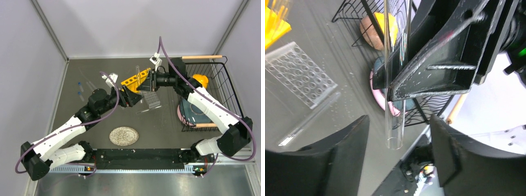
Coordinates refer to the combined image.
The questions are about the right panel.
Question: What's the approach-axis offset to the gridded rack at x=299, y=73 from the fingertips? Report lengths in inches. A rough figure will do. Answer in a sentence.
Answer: The fingertips would draw level with the gridded rack at x=299, y=73 after a forward move of 7 inches.

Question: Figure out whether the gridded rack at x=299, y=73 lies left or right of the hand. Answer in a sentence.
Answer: To reach the gridded rack at x=299, y=73, the hand has to go left.

